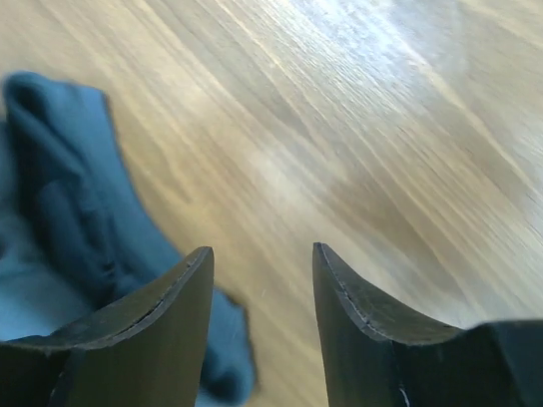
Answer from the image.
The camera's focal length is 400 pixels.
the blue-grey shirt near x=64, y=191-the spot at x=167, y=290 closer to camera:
The spot at x=167, y=290.
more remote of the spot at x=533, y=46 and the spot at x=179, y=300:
The spot at x=533, y=46.
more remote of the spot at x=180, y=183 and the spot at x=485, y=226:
The spot at x=180, y=183.
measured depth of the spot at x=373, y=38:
0.172 m.
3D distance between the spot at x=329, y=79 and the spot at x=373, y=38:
0.026 m.
